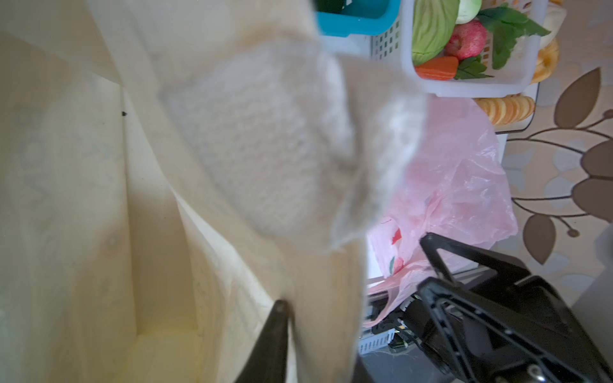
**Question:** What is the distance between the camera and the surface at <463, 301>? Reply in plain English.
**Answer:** The surface at <463, 301> appears at a camera distance of 0.137 meters.

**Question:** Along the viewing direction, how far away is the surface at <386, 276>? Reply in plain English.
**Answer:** The camera sees the surface at <386, 276> at a depth of 0.439 meters.

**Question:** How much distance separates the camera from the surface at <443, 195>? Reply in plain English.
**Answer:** The surface at <443, 195> appears at a camera distance of 0.451 meters.

